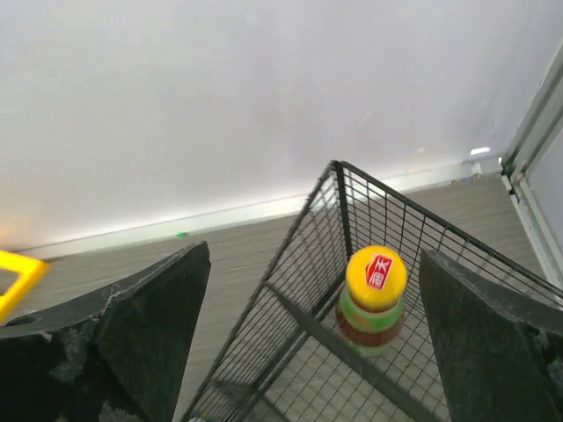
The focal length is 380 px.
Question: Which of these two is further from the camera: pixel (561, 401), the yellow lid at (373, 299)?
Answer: the yellow lid at (373, 299)

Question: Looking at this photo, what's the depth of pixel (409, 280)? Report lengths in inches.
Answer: 16.6 inches

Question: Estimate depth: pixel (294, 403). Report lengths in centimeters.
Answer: 38.7 centimeters

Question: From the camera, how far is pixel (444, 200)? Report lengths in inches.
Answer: 18.1 inches

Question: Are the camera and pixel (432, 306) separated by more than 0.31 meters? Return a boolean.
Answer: false

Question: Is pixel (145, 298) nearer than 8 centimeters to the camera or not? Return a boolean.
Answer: false

